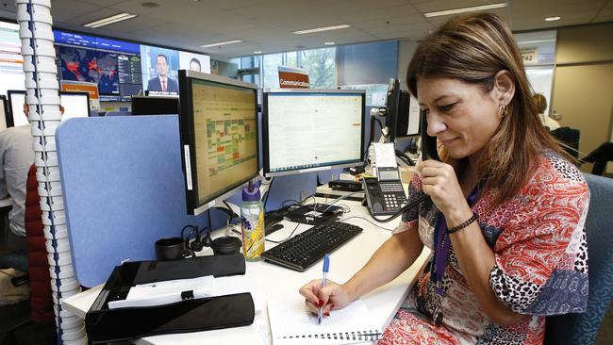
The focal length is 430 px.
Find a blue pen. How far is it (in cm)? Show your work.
Pixel: (323, 284)
Opposite edges: (319, 322), (327, 254)
Size in pixels = sqrt((327 - 319)**2 + (322 - 254)**2) = 68 px
Actual size ~ 14.5 cm
Depth = focal length * actual size / size in pixels = 430 * 14.5 / 68 = 91.7 cm
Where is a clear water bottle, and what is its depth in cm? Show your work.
Pixel: (252, 223)
Opposite edges: (251, 185), (253, 260)
Size in pixels = sqrt((253 - 251)**2 + (260 - 185)**2) = 75 px
Actual size ~ 19.3 cm
Depth = focal length * actual size / size in pixels = 430 * 19.3 / 75 = 110.7 cm
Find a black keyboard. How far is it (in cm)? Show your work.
Pixel: (311, 245)
Opposite edges: (267, 260), (358, 226)
Size in pixels = sqrt((358 - 267)**2 + (260 - 226)**2) = 97 px
Actual size ~ 26.5 cm
Depth = focal length * actual size / size in pixels = 430 * 26.5 / 97 = 117.5 cm
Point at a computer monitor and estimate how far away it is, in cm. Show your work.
Pixel: (217, 136)
Opposite edges: (211, 205), (217, 75)
Size in pixels = sqrt((217 - 211)**2 + (205 - 75)**2) = 130 px
Actual size ~ 32.5 cm
Depth = focal length * actual size / size in pixels = 430 * 32.5 / 130 = 107.5 cm
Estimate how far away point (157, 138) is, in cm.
108.6
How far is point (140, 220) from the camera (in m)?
1.056
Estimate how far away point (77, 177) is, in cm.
92.6
